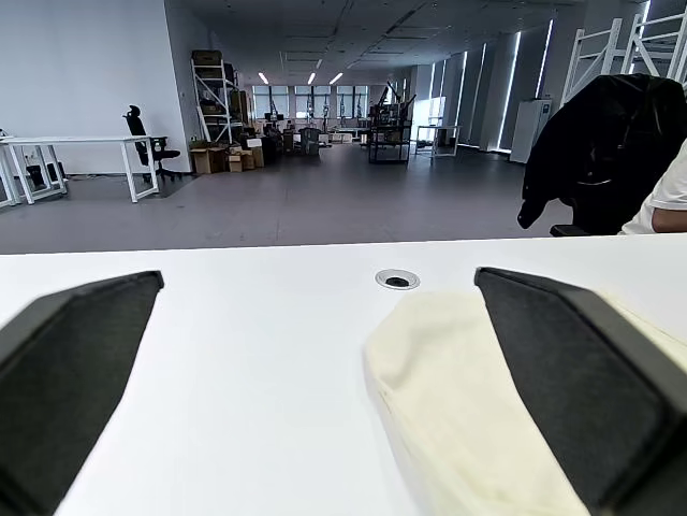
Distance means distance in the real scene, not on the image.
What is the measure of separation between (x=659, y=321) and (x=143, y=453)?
0.542 m

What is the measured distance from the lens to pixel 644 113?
113.6 centimetres

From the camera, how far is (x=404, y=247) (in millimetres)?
605

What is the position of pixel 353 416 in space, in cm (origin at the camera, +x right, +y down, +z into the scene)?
(0.8, 11.2, 25.3)

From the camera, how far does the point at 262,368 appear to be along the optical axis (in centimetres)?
30.6

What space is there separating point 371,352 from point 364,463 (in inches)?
4.74

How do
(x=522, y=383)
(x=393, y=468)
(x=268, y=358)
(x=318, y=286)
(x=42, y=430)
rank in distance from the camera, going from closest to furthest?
(x=42, y=430)
(x=522, y=383)
(x=393, y=468)
(x=268, y=358)
(x=318, y=286)

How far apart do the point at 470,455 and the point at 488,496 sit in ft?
0.091

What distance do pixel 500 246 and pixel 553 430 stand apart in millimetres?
612

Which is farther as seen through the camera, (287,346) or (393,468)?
(287,346)

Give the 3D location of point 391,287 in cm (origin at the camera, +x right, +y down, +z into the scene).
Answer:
(6.8, 2.2, 46.1)

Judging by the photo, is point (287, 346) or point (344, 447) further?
point (287, 346)

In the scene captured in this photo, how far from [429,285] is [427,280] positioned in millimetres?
17

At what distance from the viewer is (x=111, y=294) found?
2.90 inches

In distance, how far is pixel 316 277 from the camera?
1.592 feet

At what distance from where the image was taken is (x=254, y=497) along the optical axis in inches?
7.77

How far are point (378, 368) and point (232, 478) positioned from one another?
148 mm

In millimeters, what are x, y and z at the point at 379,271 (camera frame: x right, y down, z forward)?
(56, -1, 511)

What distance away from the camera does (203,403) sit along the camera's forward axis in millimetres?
264

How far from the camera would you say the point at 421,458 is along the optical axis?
220 millimetres

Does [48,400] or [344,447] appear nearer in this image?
[48,400]

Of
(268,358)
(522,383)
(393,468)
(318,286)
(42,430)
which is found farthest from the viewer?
(318,286)

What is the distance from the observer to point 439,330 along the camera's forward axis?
36.3 cm
